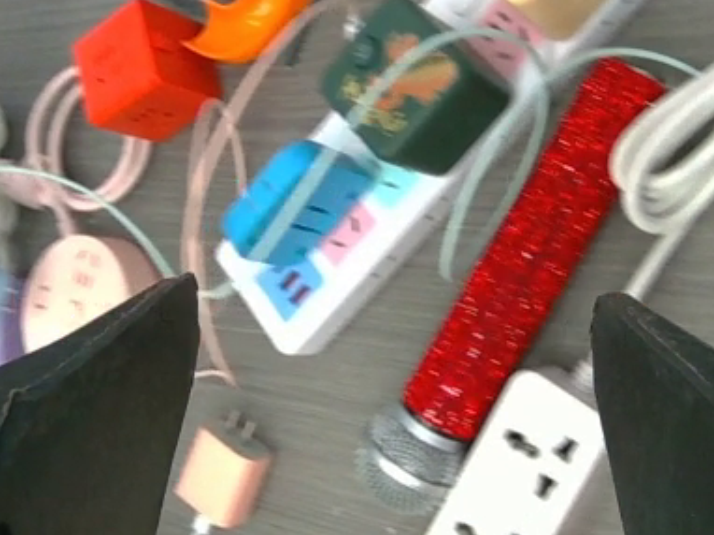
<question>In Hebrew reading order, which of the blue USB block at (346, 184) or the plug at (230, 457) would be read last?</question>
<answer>the plug</answer>
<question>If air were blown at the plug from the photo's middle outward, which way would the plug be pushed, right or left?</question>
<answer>left</answer>
